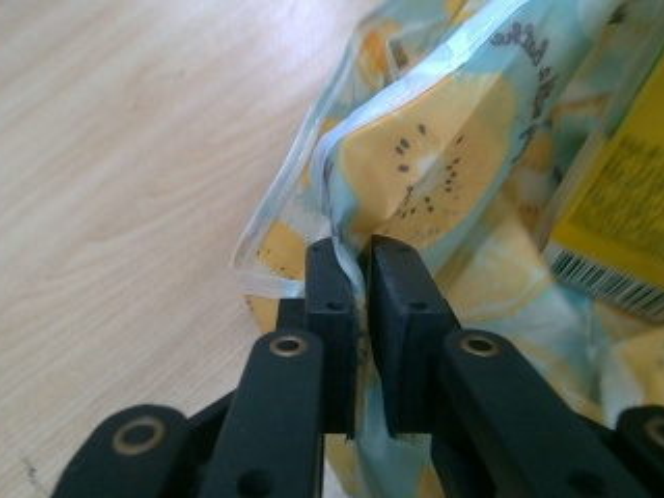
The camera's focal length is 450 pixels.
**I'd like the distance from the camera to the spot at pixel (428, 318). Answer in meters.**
0.076 m

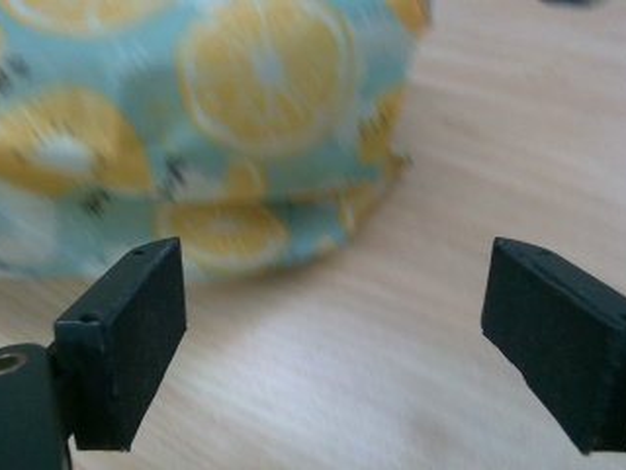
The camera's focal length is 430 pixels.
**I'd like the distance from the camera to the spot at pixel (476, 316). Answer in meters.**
0.165 m

